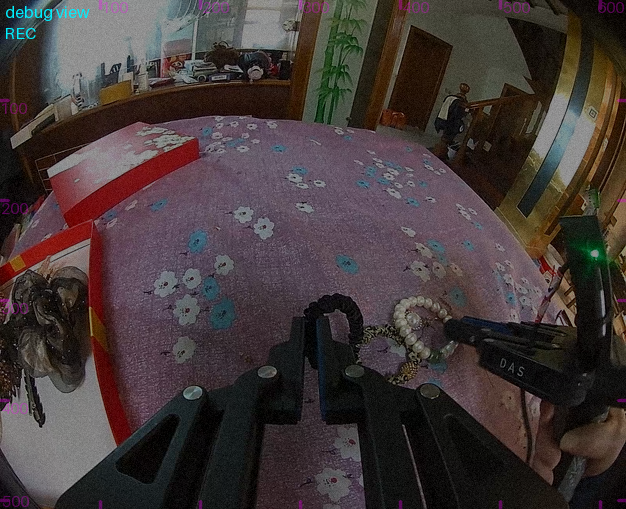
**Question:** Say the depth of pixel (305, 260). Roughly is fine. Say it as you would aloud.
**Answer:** twenty-three centimetres

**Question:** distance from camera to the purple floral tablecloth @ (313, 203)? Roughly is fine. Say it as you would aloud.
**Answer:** twenty-nine centimetres

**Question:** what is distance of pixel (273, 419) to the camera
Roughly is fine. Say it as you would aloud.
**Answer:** seven centimetres

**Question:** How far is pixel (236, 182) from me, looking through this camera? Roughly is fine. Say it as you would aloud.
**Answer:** thirty centimetres

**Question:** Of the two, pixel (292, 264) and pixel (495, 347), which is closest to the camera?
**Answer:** pixel (495, 347)

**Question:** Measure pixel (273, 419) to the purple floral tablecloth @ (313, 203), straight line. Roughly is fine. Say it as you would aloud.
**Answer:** twenty-six centimetres

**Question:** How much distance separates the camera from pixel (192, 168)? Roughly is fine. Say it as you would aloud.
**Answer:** thirty-one centimetres

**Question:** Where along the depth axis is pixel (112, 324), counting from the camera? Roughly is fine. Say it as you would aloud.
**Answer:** fourteen centimetres

